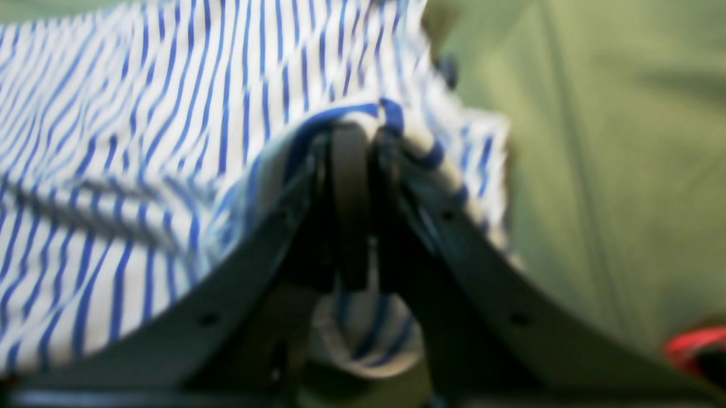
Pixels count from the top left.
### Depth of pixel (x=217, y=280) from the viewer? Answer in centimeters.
6.8 cm.

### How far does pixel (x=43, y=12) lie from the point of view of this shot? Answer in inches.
About 20.8 in.

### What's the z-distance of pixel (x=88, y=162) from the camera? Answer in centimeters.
That's 33.3 cm.

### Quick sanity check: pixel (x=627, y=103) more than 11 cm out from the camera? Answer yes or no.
yes

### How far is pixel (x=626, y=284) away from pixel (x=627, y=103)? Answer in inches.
Close to 5.3 in.

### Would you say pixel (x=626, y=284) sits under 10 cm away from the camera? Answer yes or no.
no

